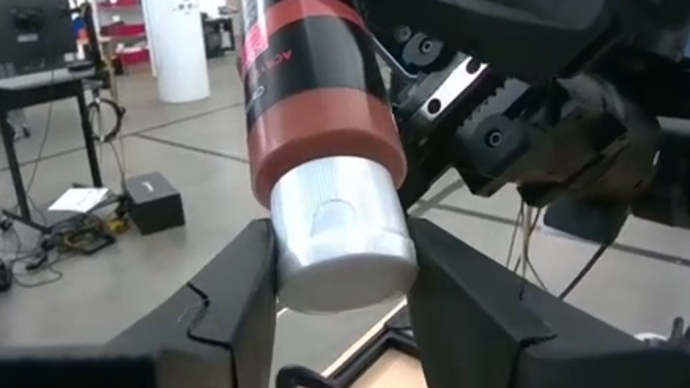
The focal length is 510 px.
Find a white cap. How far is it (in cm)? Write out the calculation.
Pixel: (345, 246)
Opposite edges: (335, 156), (350, 309)
Span in the image = √((350 − 335)² + (309 − 156)²) = 154 px
Real span ≈ 3.0 cm
Depth = focal length × real span / span in the image = 510 × 3.0 / 154 = 9.9 cm
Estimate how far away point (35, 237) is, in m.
3.104
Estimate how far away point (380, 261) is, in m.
0.092
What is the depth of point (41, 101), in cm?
278.5
